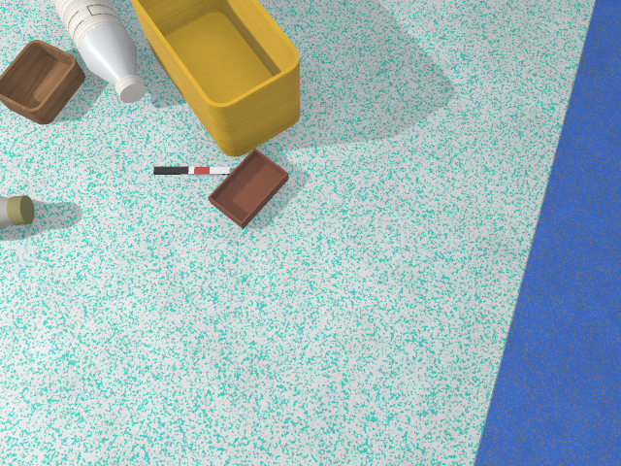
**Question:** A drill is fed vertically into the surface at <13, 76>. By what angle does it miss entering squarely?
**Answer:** 90 deg.

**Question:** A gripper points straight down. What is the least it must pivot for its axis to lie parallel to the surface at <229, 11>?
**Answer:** 1 deg.

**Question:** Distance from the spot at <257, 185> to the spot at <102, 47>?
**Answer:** 8.9 inches.

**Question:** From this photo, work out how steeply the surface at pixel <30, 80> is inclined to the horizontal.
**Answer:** 1 deg.

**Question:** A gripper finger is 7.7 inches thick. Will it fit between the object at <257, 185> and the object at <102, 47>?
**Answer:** No.

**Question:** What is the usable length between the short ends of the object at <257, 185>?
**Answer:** 2.8 inches.

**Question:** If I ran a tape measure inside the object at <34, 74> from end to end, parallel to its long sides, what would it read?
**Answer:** 3.0 inches.

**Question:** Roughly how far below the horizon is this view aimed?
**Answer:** 71 deg.

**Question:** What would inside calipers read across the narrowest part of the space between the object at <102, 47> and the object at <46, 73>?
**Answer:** 0.3 inches.

